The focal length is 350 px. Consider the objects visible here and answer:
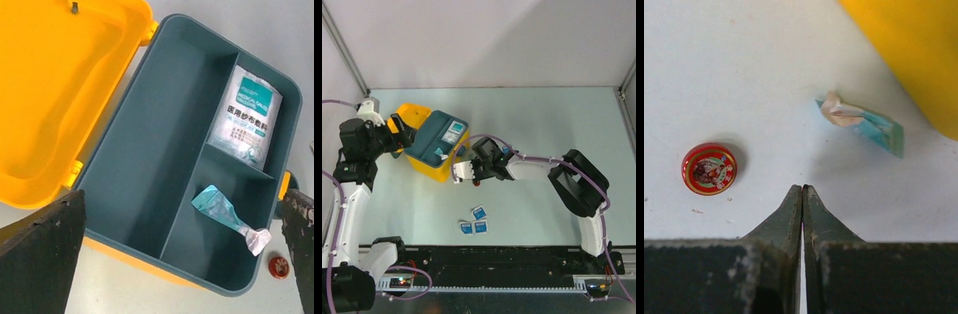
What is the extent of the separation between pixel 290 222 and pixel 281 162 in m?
0.193

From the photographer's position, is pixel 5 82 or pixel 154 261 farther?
pixel 5 82

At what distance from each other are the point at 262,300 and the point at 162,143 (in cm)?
23.3

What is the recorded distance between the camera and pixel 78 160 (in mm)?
270

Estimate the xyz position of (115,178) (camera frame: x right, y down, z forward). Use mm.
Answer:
(-32, 17, 283)

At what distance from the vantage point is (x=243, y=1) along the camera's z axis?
1.726ft

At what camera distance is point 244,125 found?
0.327 meters

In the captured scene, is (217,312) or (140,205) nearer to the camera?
(140,205)

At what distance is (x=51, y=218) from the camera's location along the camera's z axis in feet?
0.379

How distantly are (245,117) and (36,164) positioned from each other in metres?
0.189

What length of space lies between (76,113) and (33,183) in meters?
0.068

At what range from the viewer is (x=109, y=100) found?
11.66 inches

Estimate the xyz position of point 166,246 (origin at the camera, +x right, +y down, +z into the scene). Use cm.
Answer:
(0.8, 7.0, 27.7)

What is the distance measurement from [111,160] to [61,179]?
0.138 ft

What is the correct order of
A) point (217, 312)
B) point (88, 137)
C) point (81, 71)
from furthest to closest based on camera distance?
point (217, 312) > point (81, 71) > point (88, 137)

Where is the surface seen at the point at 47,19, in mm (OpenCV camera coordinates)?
(-103, -130, 339)

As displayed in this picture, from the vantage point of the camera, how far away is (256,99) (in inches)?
13.32

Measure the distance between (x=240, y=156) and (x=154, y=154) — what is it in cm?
8.0

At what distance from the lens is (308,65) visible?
0.527 meters

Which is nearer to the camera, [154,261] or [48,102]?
[154,261]

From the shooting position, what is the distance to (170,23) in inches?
12.26

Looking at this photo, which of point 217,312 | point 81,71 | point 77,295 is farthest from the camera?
point 217,312

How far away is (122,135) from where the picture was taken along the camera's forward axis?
11.25 inches
